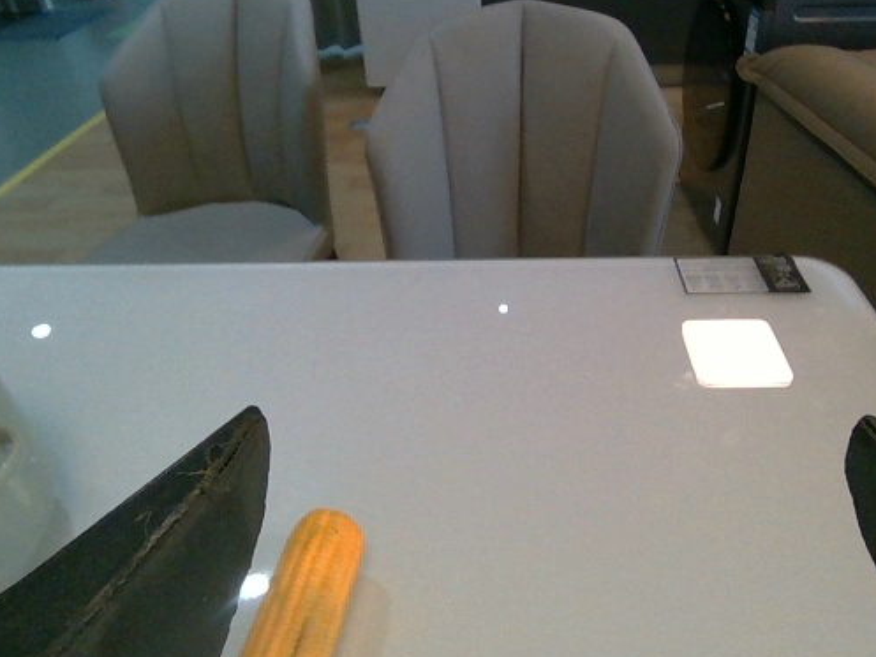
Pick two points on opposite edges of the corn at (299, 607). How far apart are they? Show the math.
True size ≈ 4.8 cm
Edge pixels: (266, 595), (343, 624)
Size in pixels = √((343 - 266)² + (624 - 595)²) = 82 px
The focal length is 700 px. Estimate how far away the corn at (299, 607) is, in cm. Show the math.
Depth = focal length · true size / size in pixels = 700 · 4.8 / 82 = 41.0 cm
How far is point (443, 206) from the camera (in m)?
1.105
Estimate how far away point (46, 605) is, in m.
0.064
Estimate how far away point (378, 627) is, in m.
0.430
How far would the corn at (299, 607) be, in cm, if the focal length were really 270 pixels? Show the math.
Depth = focal length · true size / size in pixels = 270 · 4.8 / 82 = 15.8 cm
